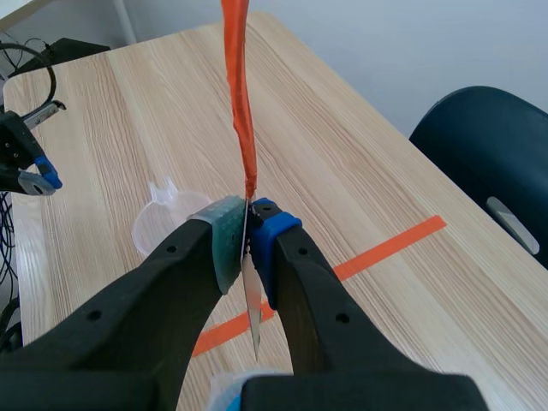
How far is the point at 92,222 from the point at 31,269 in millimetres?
94

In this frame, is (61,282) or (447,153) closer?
(61,282)

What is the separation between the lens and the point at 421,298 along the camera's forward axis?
0.400 m

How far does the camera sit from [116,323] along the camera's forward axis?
0.062 meters

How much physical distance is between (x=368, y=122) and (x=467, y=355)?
0.379 m

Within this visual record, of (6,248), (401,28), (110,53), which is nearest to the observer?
(110,53)

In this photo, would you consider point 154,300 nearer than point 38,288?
Yes

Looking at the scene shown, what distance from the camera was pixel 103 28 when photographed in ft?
4.552

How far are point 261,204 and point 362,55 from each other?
3.118 ft

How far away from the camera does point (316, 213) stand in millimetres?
474

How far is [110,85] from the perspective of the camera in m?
0.654

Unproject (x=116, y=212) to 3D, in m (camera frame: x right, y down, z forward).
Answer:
(-0.236, 0.013, 0.484)

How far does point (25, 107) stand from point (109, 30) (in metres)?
0.988

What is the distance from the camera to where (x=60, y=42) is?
1.271 meters

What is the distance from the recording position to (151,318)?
2.85 inches

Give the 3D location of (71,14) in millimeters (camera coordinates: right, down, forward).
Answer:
(-828, -755, 1314)

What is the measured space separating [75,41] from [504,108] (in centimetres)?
144.8

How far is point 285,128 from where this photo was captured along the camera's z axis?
575 mm

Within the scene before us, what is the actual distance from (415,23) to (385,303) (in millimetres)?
716

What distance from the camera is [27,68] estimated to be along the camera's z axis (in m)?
1.183

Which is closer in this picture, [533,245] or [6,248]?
[533,245]

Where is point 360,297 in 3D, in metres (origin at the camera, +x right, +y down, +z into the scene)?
(0.098, 0.113, 0.403)

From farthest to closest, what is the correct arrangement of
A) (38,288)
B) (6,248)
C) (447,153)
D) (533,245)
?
(6,248), (447,153), (533,245), (38,288)
